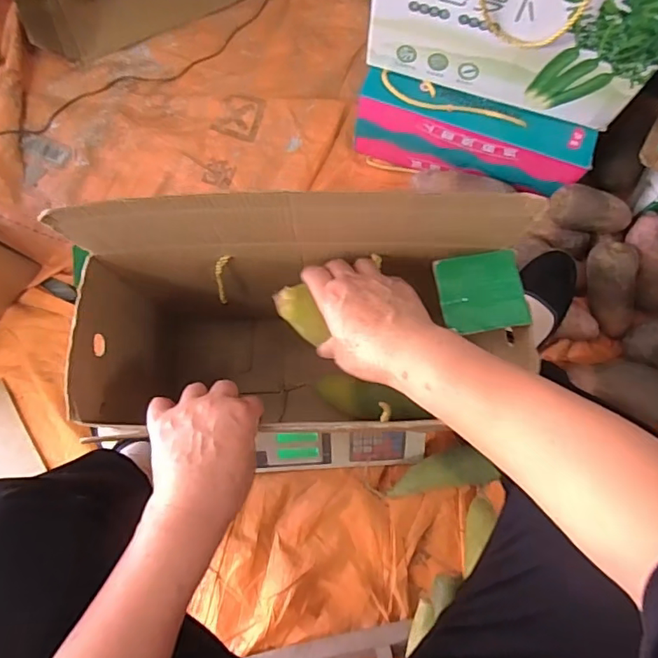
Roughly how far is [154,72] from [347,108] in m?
0.352

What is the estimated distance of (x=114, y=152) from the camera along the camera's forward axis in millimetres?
853

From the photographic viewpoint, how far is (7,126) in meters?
0.853

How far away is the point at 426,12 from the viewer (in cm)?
61.6

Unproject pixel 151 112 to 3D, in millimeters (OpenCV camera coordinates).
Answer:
(-309, -375, 867)

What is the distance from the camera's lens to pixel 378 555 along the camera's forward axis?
27.89 inches

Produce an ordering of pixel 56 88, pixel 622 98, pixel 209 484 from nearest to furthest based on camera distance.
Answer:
pixel 209 484, pixel 622 98, pixel 56 88

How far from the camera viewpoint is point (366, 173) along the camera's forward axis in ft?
2.709

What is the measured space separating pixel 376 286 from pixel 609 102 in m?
0.501

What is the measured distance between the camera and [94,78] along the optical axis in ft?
2.957

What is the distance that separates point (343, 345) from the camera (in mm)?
368

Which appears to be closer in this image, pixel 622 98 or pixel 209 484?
pixel 209 484

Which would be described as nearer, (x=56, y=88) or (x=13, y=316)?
(x=13, y=316)

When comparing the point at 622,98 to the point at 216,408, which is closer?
the point at 216,408

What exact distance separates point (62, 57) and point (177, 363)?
2.080 feet

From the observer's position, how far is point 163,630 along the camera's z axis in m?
0.296

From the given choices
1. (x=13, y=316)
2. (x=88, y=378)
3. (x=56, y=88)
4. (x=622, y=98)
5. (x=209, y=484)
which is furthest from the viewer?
(x=56, y=88)

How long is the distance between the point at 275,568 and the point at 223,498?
1.402 ft

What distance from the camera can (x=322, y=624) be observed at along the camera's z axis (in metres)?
0.693

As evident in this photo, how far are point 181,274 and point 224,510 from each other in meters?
0.235

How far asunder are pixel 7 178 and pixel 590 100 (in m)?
0.888

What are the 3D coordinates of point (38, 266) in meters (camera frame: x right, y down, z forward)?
(-0.458, -0.099, 0.787)

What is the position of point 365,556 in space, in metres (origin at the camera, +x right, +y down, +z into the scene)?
(0.052, 0.323, 0.708)
